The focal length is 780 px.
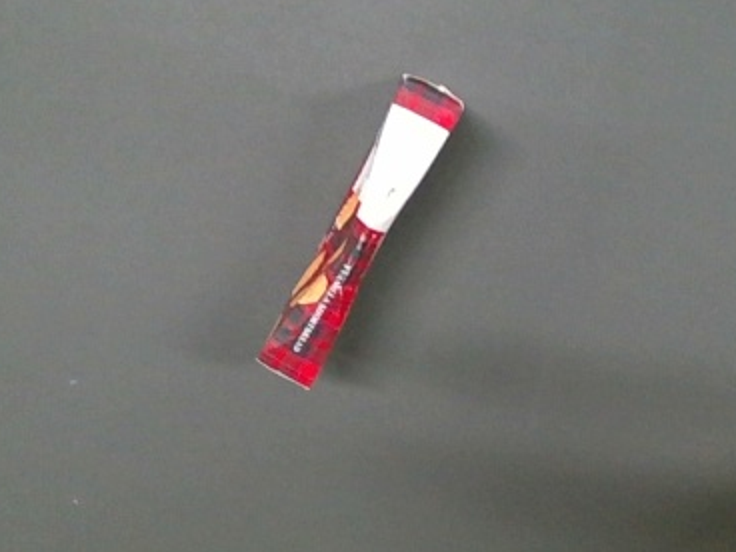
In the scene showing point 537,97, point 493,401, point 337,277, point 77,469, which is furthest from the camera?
point 77,469

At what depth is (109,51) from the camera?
1.942 feet

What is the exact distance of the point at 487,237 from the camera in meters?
0.59

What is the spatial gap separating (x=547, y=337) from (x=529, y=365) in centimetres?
2.6

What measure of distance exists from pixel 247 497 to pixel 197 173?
27.3 cm

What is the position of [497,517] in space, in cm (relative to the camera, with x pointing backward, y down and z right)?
(-62.9, 20.1, 10.7)

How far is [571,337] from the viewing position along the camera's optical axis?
0.59 metres

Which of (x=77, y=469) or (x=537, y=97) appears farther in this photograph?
(x=77, y=469)

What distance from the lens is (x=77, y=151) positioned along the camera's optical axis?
1.998 ft

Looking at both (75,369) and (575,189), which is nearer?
(575,189)

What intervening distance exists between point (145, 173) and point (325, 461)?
27.1 centimetres

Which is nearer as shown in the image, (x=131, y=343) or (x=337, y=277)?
(x=337, y=277)

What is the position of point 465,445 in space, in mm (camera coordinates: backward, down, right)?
(-620, 138, 79)

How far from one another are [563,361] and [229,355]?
0.873 ft

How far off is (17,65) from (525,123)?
38.2cm

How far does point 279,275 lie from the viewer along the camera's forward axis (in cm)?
61.1

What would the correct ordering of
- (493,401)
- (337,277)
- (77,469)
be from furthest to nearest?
1. (77,469)
2. (493,401)
3. (337,277)

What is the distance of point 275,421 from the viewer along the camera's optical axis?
0.64 meters

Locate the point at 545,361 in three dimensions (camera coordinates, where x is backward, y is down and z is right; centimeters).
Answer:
(-59.9, 6.7, 13.8)

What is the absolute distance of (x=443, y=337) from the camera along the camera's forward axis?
60.5 centimetres

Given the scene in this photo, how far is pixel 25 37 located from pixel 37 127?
65 millimetres

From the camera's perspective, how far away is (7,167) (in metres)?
0.62

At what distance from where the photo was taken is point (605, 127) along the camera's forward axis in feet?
1.84
